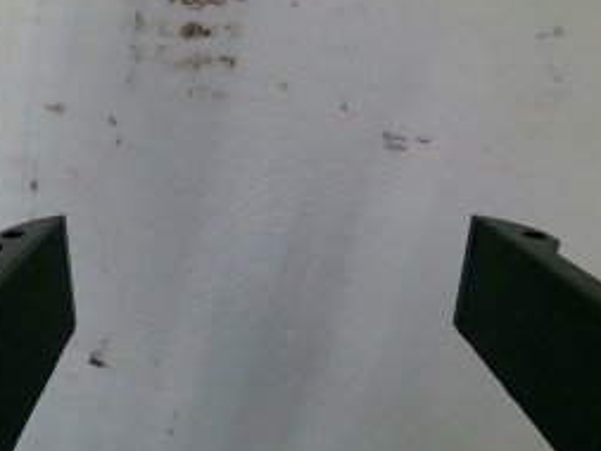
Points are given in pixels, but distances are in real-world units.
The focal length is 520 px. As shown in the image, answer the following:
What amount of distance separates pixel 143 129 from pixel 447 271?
12.2 centimetres

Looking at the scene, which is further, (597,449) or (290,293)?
(290,293)

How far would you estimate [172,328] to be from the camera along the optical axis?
0.655 feet

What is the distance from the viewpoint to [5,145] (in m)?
0.19

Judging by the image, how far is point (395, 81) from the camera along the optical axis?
18.3 centimetres

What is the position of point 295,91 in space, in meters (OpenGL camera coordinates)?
(-0.003, 0.047, -0.184)

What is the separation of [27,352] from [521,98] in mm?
169

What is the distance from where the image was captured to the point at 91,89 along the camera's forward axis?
18.3cm

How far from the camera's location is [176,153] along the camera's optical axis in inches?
7.36

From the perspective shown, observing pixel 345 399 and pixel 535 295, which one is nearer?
pixel 535 295

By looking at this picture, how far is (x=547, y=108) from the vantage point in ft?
0.61

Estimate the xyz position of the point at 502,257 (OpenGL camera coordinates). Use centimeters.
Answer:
(3.6, -0.6, -10.0)

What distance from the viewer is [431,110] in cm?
18.5

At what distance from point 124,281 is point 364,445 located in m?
0.12

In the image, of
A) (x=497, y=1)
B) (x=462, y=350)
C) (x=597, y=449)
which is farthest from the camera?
(x=462, y=350)

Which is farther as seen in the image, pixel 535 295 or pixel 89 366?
pixel 89 366

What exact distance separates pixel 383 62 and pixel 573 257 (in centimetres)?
9.4

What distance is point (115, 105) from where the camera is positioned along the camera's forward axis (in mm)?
184

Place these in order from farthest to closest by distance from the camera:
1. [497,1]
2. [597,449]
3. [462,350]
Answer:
[462,350]
[497,1]
[597,449]

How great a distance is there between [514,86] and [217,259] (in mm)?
118

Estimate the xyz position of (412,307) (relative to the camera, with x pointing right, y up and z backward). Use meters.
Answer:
(0.040, -0.030, -0.197)

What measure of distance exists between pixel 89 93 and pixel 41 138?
2.6cm

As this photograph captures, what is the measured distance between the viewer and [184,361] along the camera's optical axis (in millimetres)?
202
